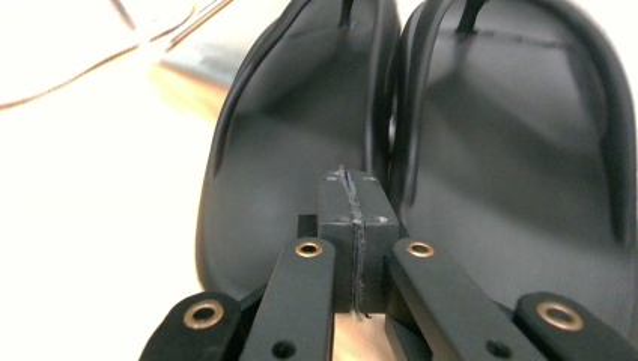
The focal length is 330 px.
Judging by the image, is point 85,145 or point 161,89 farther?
point 161,89

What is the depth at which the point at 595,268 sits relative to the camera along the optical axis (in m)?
0.119

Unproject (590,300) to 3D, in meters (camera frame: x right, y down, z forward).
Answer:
(0.093, 0.041, 0.111)

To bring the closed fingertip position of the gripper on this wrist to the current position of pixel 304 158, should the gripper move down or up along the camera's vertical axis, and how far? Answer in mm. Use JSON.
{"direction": "up", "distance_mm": 19}

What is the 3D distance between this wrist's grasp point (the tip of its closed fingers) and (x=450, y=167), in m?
0.080

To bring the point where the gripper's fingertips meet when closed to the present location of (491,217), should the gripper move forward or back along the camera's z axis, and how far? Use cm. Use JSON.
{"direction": "forward", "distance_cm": 3.6}

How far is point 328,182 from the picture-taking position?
10.0 centimetres

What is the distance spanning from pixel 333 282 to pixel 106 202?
231mm

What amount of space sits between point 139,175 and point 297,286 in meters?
0.226

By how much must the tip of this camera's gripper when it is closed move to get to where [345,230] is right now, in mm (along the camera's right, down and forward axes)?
(-2, 6, -34)

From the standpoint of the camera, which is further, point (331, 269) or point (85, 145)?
point (85, 145)

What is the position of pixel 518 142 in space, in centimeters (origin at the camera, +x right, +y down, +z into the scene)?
(10.4, -2.0, 16.9)

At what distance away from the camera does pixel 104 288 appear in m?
0.195

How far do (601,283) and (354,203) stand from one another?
9.9 cm

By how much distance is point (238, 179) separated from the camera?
19.0cm

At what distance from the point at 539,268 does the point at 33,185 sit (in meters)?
0.342

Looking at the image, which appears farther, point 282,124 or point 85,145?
point 85,145

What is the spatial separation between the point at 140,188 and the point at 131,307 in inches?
3.39

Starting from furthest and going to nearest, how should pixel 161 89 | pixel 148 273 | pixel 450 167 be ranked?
pixel 161 89, pixel 148 273, pixel 450 167

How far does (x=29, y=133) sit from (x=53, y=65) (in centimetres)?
10.4

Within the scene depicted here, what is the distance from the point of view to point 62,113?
12.18 inches

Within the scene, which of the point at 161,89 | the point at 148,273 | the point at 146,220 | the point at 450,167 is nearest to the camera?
the point at 450,167

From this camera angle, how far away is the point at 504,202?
0.152m

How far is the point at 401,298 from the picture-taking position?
0.232 ft

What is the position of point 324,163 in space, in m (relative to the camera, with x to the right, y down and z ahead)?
(0.003, -0.010, 0.185)

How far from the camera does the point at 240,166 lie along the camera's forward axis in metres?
0.193

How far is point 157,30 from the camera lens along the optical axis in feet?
1.195
